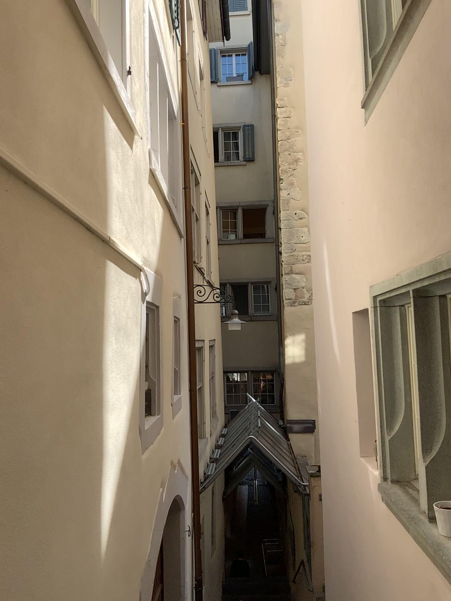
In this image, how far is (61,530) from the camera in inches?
76.3

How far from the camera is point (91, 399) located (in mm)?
2387

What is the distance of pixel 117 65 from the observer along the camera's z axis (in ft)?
10.5

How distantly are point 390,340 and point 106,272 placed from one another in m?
1.79

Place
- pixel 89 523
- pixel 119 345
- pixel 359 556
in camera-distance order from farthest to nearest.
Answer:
pixel 359 556 → pixel 119 345 → pixel 89 523

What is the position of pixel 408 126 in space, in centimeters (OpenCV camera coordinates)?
(93, -88, 257)

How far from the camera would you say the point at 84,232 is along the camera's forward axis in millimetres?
2293

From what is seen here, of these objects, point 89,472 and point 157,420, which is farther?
point 157,420

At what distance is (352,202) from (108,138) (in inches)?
81.2

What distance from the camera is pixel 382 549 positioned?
3297 mm

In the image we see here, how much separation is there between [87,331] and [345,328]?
2.93 m

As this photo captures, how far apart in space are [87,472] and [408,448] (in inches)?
70.0

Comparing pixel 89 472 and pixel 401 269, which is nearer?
pixel 89 472

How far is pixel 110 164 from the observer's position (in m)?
2.84

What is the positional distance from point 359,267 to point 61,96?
2554mm

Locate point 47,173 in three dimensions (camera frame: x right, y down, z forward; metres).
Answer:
(-0.67, -0.47, 1.87)

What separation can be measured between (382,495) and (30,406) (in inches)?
101

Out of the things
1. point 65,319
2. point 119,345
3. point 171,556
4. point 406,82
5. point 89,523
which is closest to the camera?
point 65,319

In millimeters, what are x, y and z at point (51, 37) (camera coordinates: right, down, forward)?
(-681, -1018, 1952)

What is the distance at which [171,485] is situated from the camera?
4.61m

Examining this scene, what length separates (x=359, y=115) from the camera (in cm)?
364

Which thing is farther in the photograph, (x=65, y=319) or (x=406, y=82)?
(x=406, y=82)

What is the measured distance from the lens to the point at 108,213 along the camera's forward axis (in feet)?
8.84
